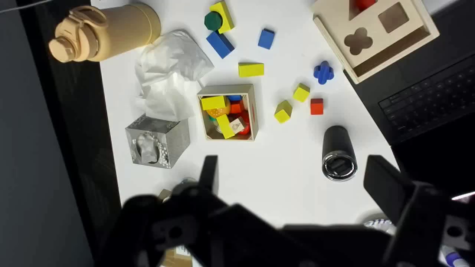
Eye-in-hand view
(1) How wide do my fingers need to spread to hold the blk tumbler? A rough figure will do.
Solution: 6 cm
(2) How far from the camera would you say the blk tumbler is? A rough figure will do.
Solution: 59 cm
